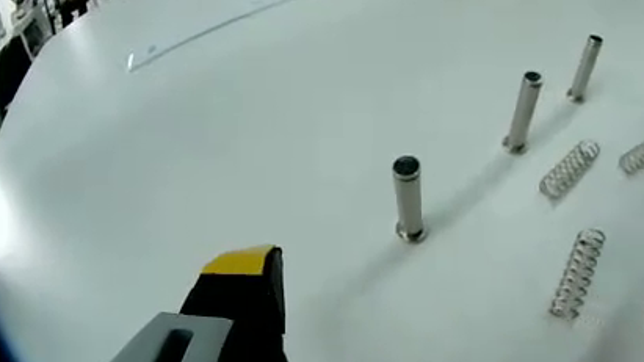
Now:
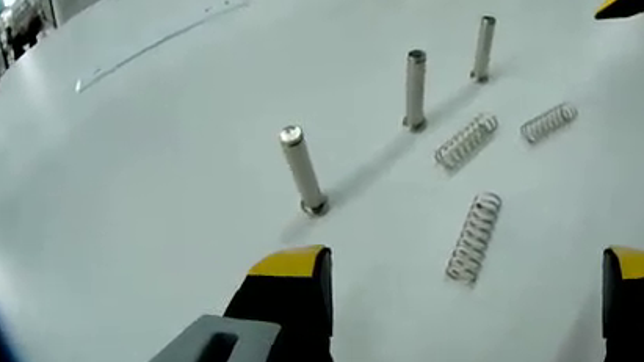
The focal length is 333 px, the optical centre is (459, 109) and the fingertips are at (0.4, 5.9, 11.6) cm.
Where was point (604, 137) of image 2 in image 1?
out of view
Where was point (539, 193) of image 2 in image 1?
[636, 228]
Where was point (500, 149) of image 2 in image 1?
[599, 179]
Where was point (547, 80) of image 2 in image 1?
[639, 104]
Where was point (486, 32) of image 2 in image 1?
[591, 52]
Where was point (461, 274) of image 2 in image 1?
[564, 313]
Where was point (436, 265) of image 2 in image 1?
[538, 301]
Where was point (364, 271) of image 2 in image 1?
[466, 304]
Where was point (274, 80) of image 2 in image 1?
[355, 79]
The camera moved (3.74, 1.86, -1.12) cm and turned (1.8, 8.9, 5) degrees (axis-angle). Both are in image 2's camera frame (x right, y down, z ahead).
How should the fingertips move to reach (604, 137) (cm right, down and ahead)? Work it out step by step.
Same point in image 1: out of view, so can't triangulate
Depth ≈ 25.1 cm
Right of the camera ≈ 11.8 cm
Down from the camera ≈ 2.2 cm
Offset = (right, down, depth) − fingertips = (11.8, 2.2, 25.1) − (0.4, 5.9, 11.6) = (11.4, -3.7, 13.5) cm
Would the fingertips close on that exact spot? no
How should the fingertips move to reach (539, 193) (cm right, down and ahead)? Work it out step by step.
Same point in image 1: (636, 228)
Lens distortion: too large to triangulate
Depth ≈ 20.2 cm
Right of the camera ≈ 5.1 cm
Down from the camera ≈ 5.3 cm
Offset = (right, down, depth) − fingertips = (5.1, 5.3, 20.2) − (0.4, 5.9, 11.6) = (4.7, -0.6, 8.6) cm
Would the fingertips close on that exact spot? no
